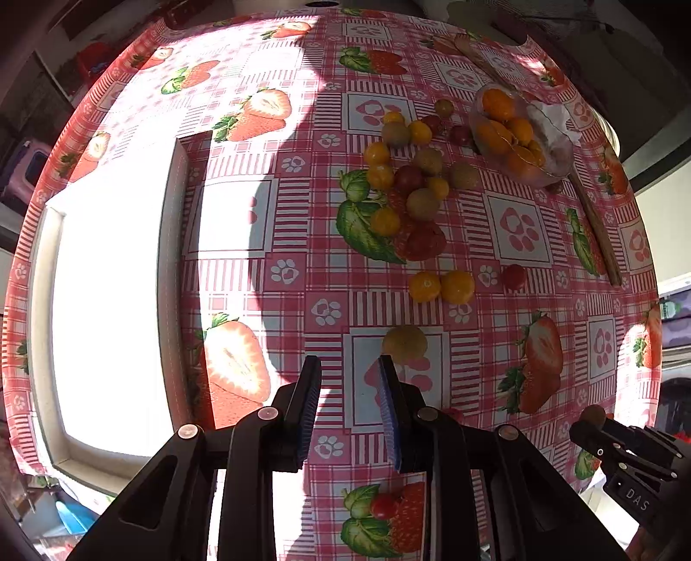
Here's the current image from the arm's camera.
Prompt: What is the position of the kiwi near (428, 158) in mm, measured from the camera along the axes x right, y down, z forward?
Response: 65, -110, 189

